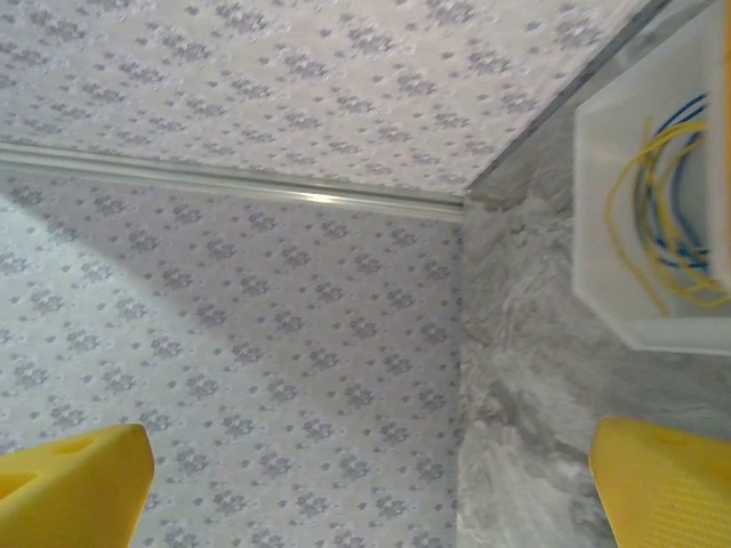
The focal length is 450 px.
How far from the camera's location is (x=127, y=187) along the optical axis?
774mm

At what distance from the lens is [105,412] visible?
2.290 feet

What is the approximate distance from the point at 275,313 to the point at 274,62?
1.355 feet

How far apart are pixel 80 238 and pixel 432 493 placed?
2.409 feet

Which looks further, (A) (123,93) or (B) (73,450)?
(A) (123,93)

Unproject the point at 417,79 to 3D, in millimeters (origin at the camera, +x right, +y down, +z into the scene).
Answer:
(58, -225, 512)

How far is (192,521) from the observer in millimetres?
686

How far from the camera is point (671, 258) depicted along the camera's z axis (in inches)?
12.09

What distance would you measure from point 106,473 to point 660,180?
0.360m

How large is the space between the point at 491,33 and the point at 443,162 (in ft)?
0.911

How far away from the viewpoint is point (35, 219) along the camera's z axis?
740mm

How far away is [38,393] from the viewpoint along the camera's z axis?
0.689 meters

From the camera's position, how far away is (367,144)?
0.667m

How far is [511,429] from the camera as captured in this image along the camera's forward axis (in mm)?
552

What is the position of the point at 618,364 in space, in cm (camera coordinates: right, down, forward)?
(21.6, 7.8, 38.0)

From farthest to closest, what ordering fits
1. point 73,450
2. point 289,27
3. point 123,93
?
point 123,93
point 289,27
point 73,450

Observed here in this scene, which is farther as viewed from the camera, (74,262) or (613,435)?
(74,262)

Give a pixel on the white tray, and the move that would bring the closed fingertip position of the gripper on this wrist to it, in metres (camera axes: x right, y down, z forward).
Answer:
(600,137), offset (0.170, -0.136, 0.231)
